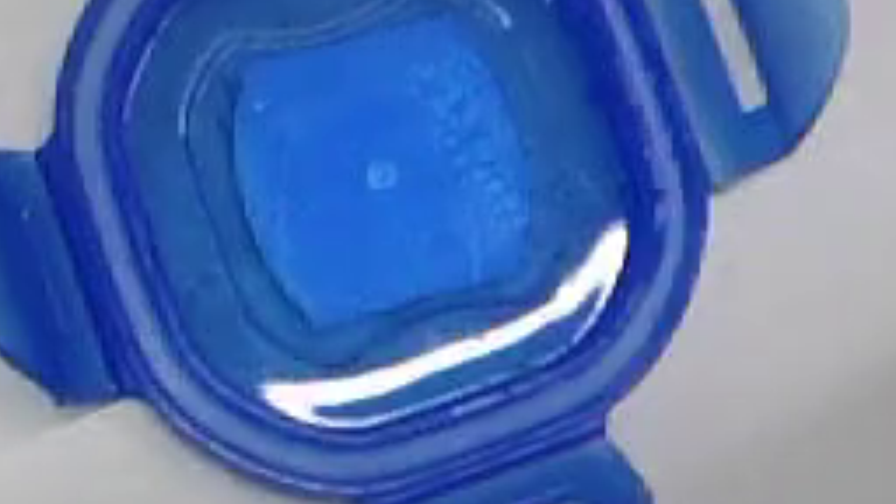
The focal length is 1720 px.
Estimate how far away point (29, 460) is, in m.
0.227
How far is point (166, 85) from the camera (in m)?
0.229
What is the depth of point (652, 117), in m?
0.231
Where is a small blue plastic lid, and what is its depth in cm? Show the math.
Position in the image: (365, 197)
Opposite edges: (93, 0), (687, 299)
Span in pixels = √((687 − 93)² + (299 − 0)²) = 665 px
True span ≈ 8.8 cm
Depth = focal length × true span ÷ span in pixels = 1720 × 8.8 ÷ 665 = 22.8 cm
